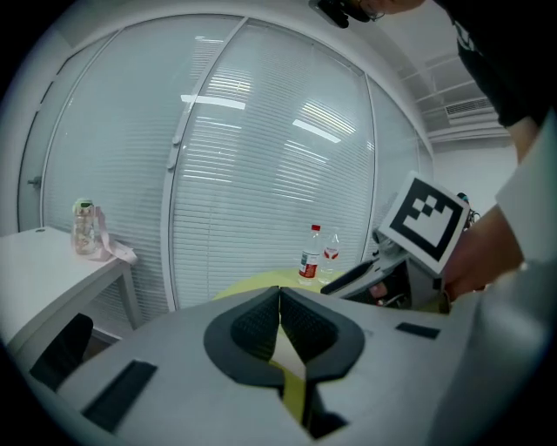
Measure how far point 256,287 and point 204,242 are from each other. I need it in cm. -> 28.9
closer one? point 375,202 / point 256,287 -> point 256,287
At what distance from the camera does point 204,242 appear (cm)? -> 50.4
